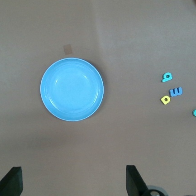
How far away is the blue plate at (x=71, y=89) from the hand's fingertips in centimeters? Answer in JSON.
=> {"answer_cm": 42}
